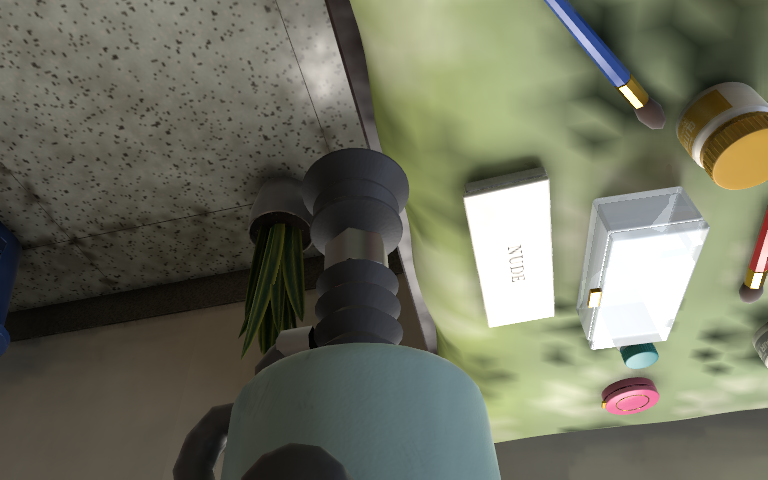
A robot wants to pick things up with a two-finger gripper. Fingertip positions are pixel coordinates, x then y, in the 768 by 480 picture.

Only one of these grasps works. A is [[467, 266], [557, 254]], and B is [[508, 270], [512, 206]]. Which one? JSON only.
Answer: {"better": "A", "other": "too_narrow"}

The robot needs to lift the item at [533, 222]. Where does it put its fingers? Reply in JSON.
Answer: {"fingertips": [[466, 261], [557, 243]]}

